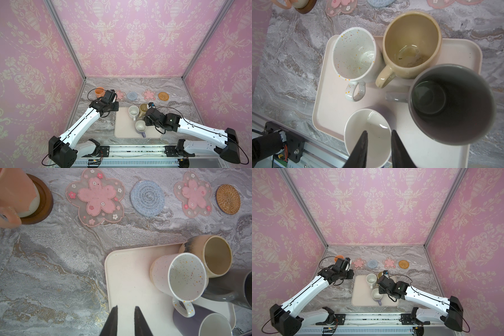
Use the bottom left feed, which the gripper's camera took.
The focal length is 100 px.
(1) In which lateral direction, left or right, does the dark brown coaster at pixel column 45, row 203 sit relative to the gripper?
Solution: left
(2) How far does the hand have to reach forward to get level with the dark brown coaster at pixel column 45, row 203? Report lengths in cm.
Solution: roughly 19.9 centimetres
